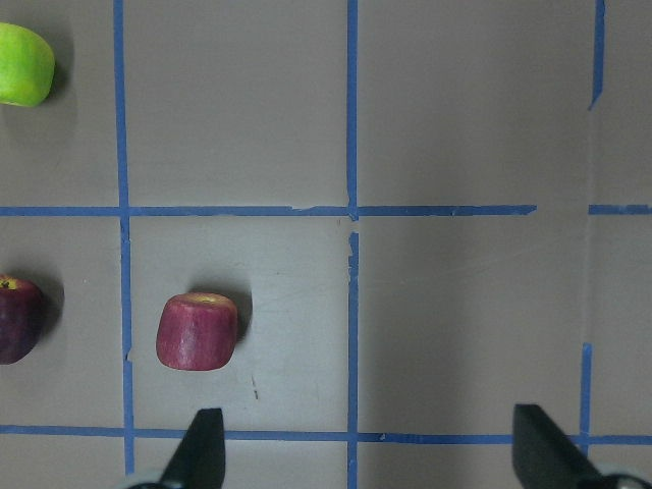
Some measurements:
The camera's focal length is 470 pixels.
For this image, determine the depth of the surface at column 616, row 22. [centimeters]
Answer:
Around 46.1 cm
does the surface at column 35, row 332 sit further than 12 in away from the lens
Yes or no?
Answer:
Yes
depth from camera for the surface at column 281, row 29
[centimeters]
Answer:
Around 47.5 cm
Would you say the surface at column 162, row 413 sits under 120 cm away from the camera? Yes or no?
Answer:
Yes
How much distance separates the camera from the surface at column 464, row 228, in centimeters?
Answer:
Around 48.0 cm
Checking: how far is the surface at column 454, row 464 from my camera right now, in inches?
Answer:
Around 19.6 in
